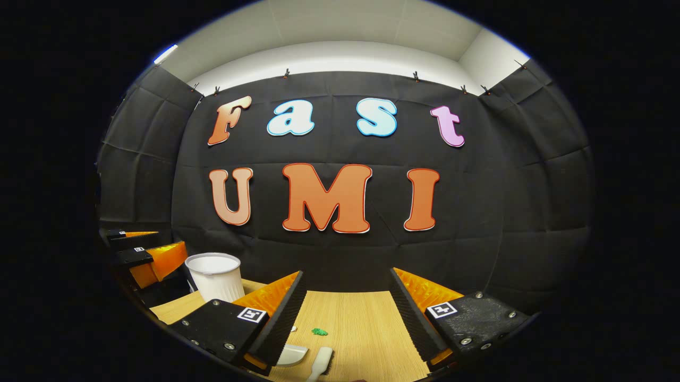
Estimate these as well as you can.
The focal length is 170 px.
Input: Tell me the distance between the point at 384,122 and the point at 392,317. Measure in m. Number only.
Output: 0.816
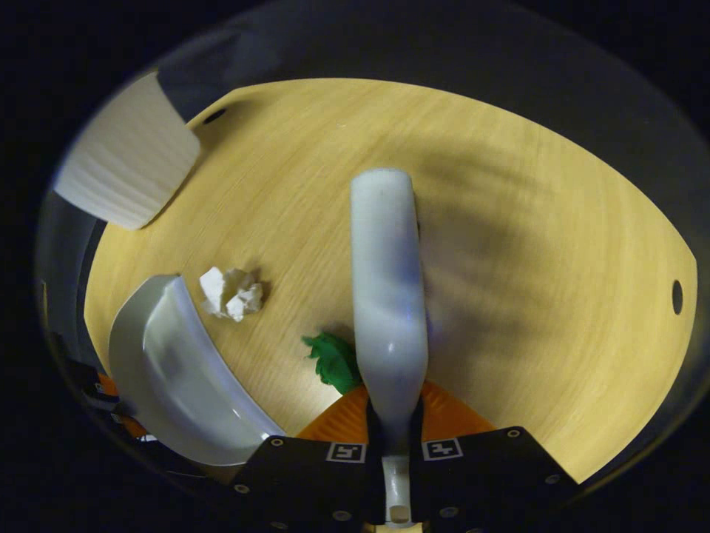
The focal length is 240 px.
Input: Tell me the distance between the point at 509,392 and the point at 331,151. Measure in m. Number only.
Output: 0.286
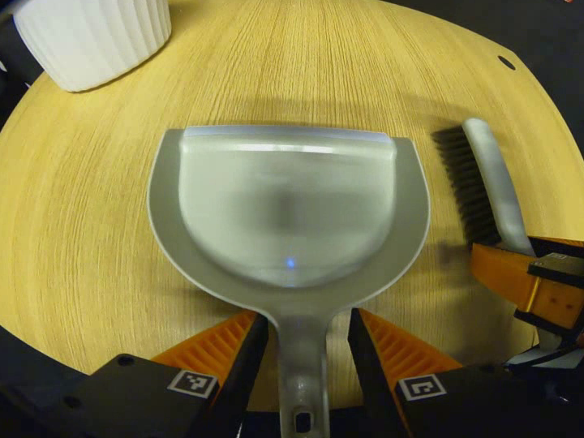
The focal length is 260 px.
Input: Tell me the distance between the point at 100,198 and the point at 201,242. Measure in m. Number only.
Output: 0.108
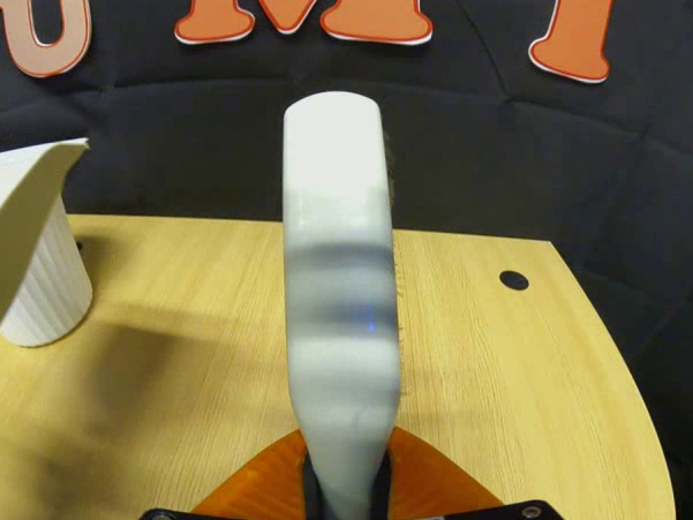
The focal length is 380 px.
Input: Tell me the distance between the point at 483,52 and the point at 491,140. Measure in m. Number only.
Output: 0.150
